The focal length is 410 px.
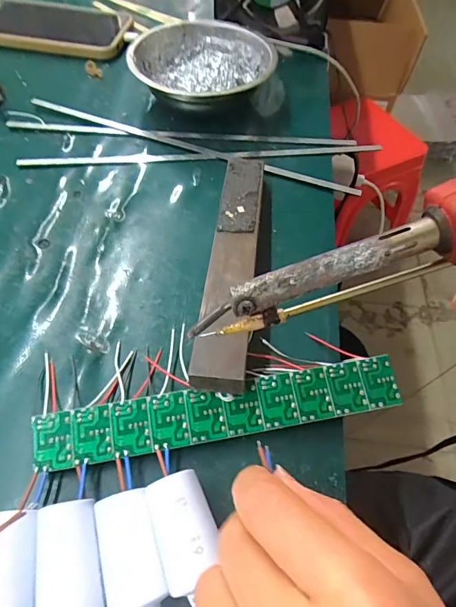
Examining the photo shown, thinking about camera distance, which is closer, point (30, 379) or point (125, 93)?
point (30, 379)

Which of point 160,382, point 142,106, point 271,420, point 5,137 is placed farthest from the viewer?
point 142,106

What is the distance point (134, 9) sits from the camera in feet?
1.68

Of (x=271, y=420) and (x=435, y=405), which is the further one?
(x=435, y=405)

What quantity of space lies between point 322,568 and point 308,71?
1.587 ft

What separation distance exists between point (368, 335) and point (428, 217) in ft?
3.32

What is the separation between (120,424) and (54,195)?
0.20m

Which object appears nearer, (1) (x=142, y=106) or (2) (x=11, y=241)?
(2) (x=11, y=241)

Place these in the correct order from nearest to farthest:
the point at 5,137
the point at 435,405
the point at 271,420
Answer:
the point at 271,420, the point at 5,137, the point at 435,405

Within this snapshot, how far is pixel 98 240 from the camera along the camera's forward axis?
11.34 inches

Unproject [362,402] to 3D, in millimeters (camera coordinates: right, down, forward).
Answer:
(72, 53, 218)

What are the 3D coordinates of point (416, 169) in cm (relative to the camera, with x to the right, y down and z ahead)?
(44.0, -31.3, 95.6)

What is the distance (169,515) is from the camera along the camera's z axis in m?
0.17

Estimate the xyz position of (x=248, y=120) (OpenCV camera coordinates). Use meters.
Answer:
(0.020, -0.177, 0.395)

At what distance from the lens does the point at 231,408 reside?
213 mm

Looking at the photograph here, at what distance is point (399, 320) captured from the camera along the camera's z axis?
1123 mm

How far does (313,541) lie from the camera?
0.11 m

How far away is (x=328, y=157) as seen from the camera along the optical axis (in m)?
0.34

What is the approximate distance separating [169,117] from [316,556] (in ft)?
1.20

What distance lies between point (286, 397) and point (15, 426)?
5.75 inches

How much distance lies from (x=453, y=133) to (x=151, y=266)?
1745 millimetres

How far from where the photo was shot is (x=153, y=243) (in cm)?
29.0

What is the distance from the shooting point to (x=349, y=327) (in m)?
1.12
